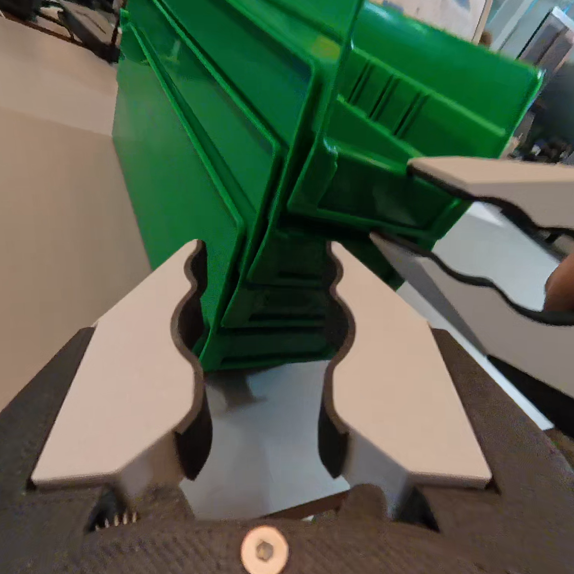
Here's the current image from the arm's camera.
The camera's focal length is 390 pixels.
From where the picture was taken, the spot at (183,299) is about 0.101 m away.
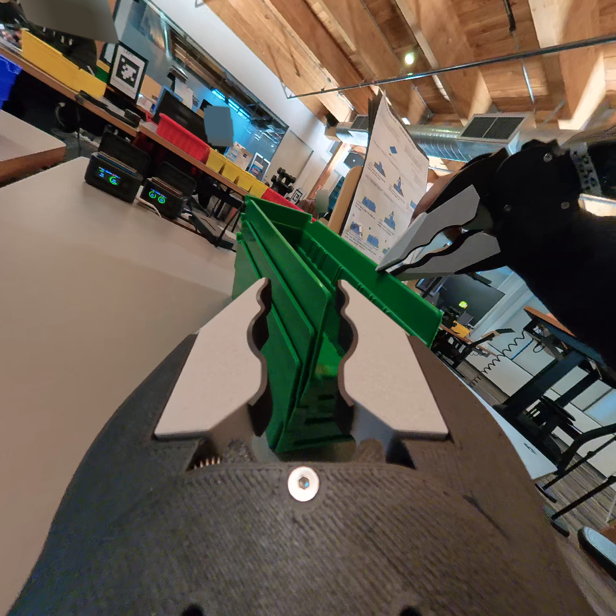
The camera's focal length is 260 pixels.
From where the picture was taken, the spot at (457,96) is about 3.340 m away.
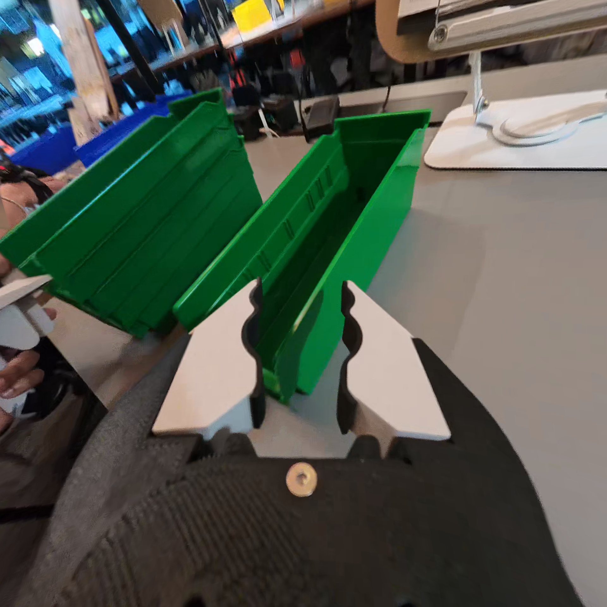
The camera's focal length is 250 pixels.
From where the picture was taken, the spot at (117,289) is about 0.258 m away.
